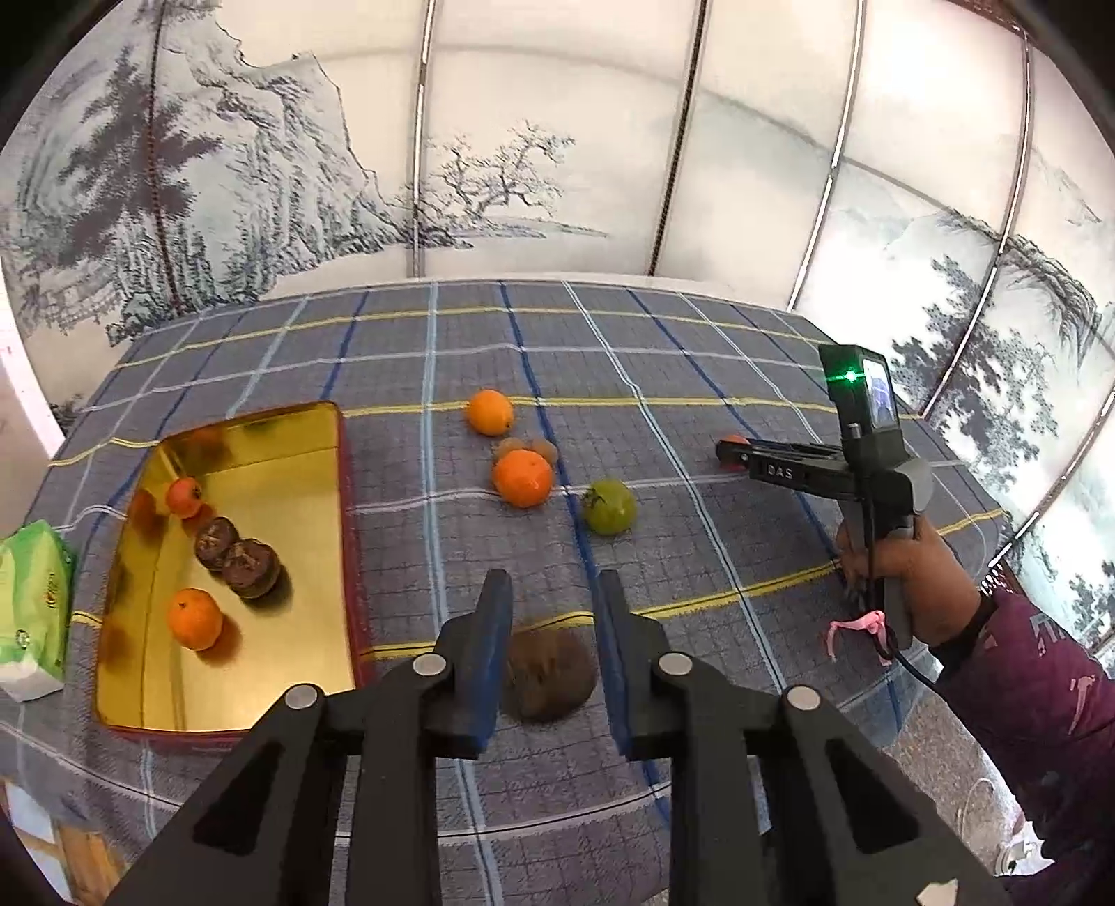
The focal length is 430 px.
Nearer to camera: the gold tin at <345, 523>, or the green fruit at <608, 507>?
The gold tin
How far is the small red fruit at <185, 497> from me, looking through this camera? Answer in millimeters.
235 mm
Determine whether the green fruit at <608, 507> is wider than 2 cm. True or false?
True
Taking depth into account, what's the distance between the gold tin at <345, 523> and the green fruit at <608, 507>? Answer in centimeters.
16.4 cm
